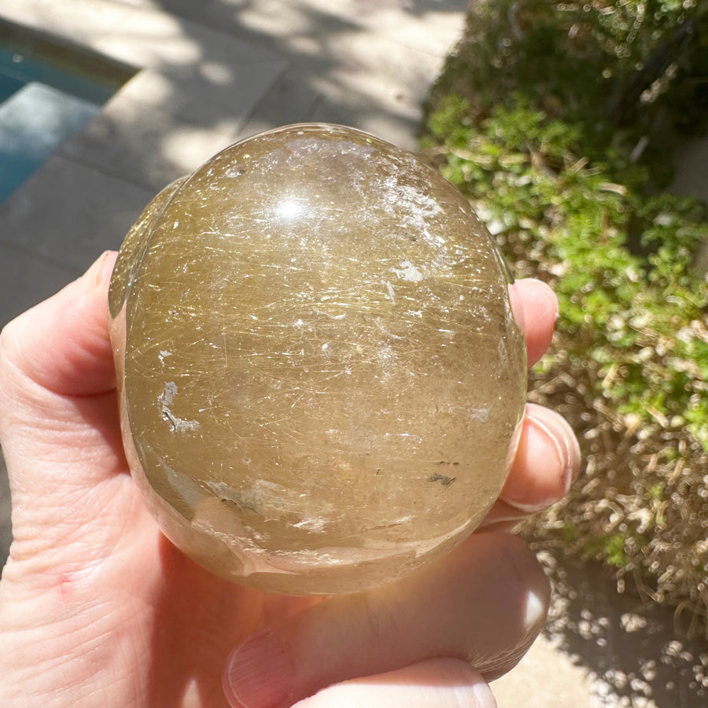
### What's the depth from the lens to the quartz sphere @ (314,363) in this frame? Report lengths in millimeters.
165

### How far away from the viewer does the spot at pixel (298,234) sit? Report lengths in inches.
6.7

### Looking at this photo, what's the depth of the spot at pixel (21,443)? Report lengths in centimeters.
21.8

